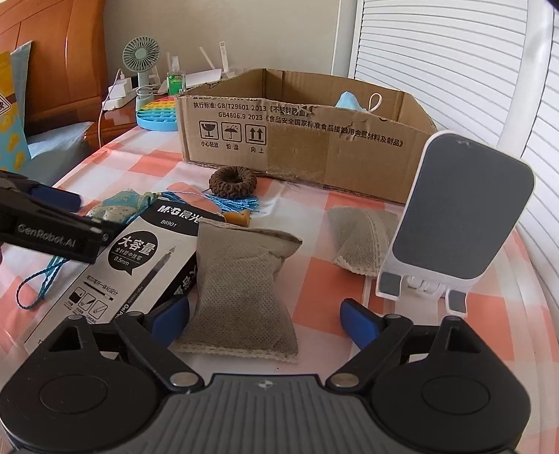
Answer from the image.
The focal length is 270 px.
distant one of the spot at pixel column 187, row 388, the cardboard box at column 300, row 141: The cardboard box at column 300, row 141.
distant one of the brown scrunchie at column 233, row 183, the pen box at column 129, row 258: The brown scrunchie.
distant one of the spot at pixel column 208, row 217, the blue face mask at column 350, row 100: The blue face mask at column 350, row 100.
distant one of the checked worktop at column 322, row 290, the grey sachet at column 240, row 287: The checked worktop.
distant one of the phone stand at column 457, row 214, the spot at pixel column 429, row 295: The spot at pixel column 429, row 295.
